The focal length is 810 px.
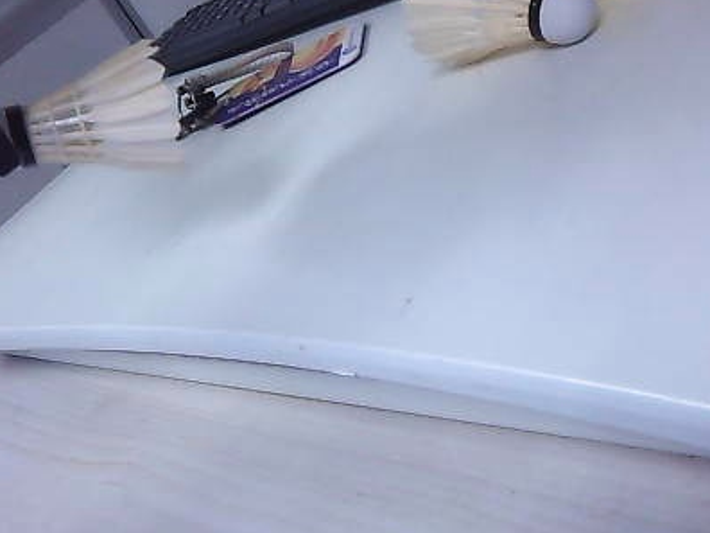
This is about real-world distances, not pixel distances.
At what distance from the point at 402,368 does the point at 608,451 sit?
0.241 ft

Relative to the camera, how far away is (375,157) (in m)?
0.395

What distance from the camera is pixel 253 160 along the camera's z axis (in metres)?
0.480

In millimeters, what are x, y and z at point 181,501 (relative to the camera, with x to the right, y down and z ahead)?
(-78, 105, 362)

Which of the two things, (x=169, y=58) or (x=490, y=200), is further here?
(x=169, y=58)

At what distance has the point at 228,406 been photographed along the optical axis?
1.312ft

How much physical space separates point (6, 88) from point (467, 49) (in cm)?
66.6

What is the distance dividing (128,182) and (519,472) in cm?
38.6

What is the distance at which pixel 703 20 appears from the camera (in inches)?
13.13

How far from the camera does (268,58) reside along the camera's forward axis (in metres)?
0.622

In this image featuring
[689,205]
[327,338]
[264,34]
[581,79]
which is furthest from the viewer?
[264,34]

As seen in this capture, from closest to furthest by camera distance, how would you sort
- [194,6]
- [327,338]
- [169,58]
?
[327,338]
[169,58]
[194,6]

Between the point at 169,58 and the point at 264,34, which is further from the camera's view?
the point at 169,58

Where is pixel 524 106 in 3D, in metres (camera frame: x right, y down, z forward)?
(0.073, -0.069, 0.356)

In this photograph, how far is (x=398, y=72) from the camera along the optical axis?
469mm

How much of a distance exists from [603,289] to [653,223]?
0.030m

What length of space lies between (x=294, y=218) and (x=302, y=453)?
112 mm

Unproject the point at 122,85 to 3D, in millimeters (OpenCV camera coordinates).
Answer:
(-96, -75, 347)

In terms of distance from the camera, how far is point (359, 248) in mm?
334

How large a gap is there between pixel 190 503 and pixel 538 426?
171mm

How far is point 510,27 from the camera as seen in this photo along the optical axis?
38.8 centimetres

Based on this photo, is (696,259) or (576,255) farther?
(576,255)

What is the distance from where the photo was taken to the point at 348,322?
297mm
